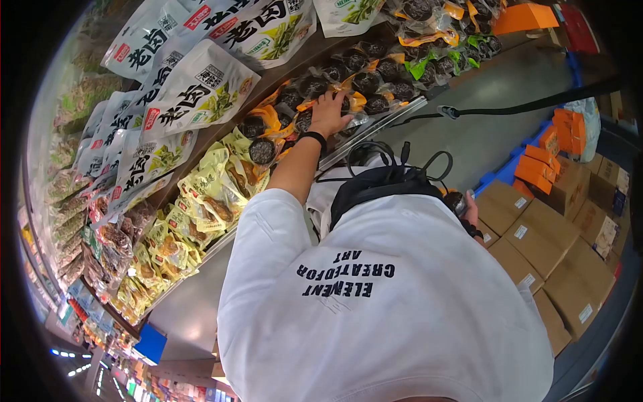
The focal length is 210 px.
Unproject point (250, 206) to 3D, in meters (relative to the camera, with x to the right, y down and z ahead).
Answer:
(-0.127, 0.002, 0.302)

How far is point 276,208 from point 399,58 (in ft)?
1.866

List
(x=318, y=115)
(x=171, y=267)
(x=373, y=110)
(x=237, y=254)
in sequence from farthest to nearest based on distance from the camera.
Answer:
1. (x=171, y=267)
2. (x=373, y=110)
3. (x=318, y=115)
4. (x=237, y=254)

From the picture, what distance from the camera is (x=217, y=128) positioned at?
461mm

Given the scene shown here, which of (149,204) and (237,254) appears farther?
(149,204)

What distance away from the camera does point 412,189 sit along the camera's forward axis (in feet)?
1.090

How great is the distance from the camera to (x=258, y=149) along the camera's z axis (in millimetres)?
551

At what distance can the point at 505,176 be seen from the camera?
1.216 meters

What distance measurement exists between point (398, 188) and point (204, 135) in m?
0.507

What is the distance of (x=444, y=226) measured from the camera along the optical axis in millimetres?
248

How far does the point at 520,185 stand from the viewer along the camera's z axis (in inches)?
43.49

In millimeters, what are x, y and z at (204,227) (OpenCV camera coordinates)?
(-441, 76, 605)

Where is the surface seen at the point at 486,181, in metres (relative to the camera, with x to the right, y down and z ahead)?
(1.224, -0.191, 1.292)

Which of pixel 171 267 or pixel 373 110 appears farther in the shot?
pixel 171 267

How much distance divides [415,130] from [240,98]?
1.340 m

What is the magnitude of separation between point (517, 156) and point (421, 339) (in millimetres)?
2001

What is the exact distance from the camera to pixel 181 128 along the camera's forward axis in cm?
31.2

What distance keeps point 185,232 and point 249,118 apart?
19.25 inches

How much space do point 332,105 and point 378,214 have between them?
1.148ft

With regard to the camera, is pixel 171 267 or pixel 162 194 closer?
pixel 162 194

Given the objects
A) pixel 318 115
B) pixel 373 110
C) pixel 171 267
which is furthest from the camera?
pixel 171 267

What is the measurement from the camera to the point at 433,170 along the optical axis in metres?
1.436

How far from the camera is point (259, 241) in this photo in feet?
0.806
